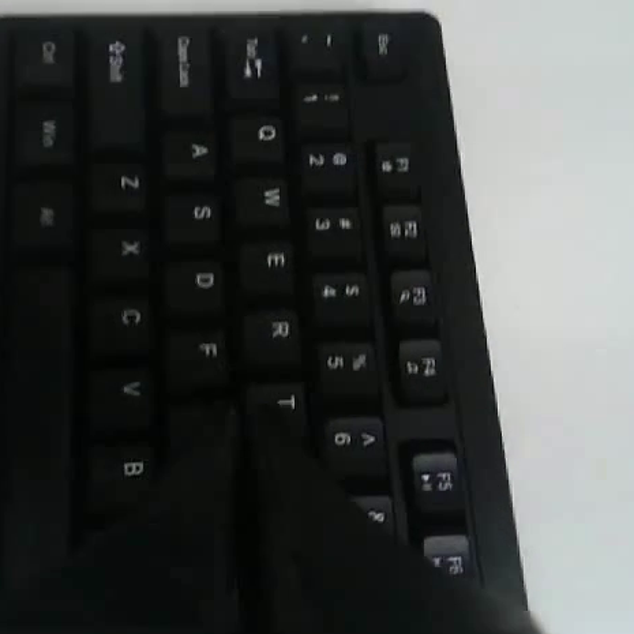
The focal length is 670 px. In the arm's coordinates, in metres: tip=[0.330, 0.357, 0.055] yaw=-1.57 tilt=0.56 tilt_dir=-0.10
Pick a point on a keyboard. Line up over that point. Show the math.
Keyboard: at (203, 210)
Going straight down, the gripper lands at: (226, 475)
Error right in the image ≈ -0.007 m
Error up in the image ≈ 0.068 m
Image right, in the arm's axes = (cos(yaw), sin(yaw)) = (cos(-1.57), sin(-1.57)) = (0.001, -1.000)
Image up, in the arm's axes = (-sin(yaw), cos(yaw)) = (1.000, 0.001)
Move = error right × image right + error up × image up = -0.007 × (0.001, -1.000) + 0.068 × (1.000, 0.001) = (0.068, 0.007) m
New position = tip + move = (0.330, 0.357) + (0.068, 0.007) = (0.398, 0.364) m
Distance to move = √(0.068² + 0.007²) = 0.068 m
Lined up before the move (within 0.02 m)? 0.068 ≥ 0.02, so no
